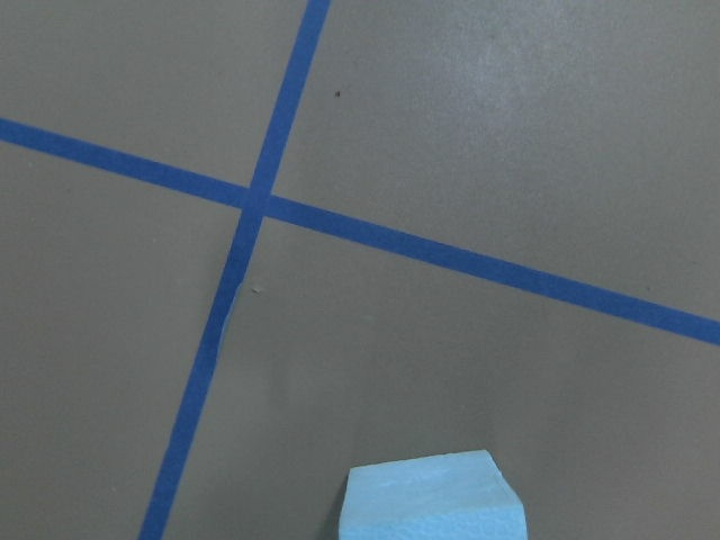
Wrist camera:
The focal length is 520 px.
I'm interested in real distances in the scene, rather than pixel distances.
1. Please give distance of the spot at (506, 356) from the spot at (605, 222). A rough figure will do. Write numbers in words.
seven centimetres
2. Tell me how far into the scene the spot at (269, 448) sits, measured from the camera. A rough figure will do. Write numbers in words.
twenty-three centimetres
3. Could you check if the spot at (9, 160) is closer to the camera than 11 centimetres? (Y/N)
N
